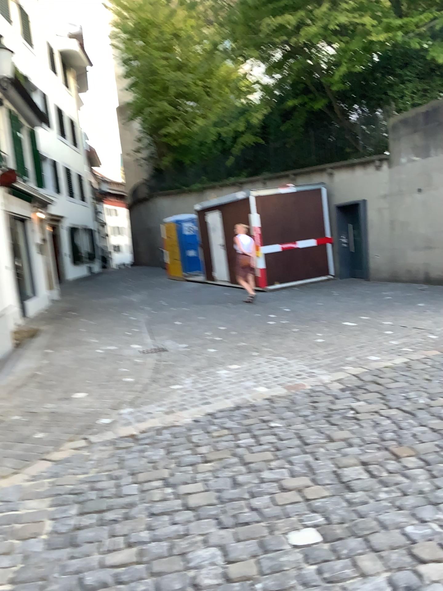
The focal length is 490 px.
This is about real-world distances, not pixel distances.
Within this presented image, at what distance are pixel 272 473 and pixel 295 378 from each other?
77.0 inches

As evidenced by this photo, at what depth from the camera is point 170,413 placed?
4.18 meters

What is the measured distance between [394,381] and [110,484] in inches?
103

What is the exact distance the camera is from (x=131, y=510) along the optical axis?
8.61ft

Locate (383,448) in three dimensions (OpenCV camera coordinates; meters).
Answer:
(1.00, 0.98, 3.03)

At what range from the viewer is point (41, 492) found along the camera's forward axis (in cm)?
296

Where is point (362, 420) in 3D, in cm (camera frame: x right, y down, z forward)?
(102, 94, 352)

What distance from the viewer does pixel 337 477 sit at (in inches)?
107

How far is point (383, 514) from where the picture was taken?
7.59 ft

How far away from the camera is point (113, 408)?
14.5 ft

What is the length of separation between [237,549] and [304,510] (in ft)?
1.40

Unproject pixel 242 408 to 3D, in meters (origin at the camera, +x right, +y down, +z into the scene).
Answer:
(0.18, 1.00, 4.10)

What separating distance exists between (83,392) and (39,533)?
251 centimetres

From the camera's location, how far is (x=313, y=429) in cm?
347

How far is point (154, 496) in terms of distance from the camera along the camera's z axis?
2.74 metres

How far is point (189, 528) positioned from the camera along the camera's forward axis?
2.39m
